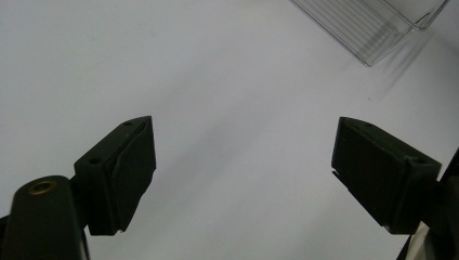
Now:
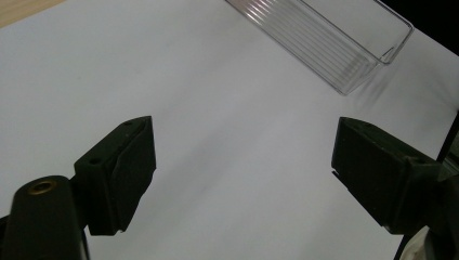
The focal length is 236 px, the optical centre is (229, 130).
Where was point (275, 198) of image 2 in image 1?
[293, 169]
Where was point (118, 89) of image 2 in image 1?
[134, 53]
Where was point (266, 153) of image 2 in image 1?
[285, 123]
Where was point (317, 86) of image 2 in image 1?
[341, 55]
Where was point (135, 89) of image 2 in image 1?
[151, 54]
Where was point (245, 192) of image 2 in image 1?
[262, 161]
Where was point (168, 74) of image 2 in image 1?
[184, 39]
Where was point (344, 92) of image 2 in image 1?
[369, 63]
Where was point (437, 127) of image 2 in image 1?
out of view
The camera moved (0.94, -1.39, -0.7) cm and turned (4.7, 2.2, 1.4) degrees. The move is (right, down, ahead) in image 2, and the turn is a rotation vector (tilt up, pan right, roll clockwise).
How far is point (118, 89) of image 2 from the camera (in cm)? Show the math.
Same point in image 1: (134, 53)
Lens distortion: small
With the camera's turn undone = (134, 53) rotated by (-4.7, -2.2, -1.4) degrees = (124, 75)
Shift in y = 75 - 89 = -14 px
Pixels from centre = 75 - 130 = -55 px
Depth = (focal length × move down - pixels from centre × move ahead) / shift = (236 × (-1.39) - (-55) × (-0.7)) / (-14) = (-328.04 - 38.5) / (-14) = -366.54 / (-14) = 26.2 cm
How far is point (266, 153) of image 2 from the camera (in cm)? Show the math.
Same point in image 1: (285, 123)
Lens distortion: small
With the camera's turn undone = (285, 123) rotated by (-4.7, -2.2, -1.4) degrees = (276, 141)
Shift in y = 141 - 153 = -12 px
Pixels from centre = 141 - 130 = 11 px
Depth = (focal length × move down - pixels from centre × move ahead) / shift = (236 × (-1.39) - 11 × (-0.7)) / (-12) = (-328.04 - (-7.7)) / (-12) = -320.34 / (-12) = 26.7 cm
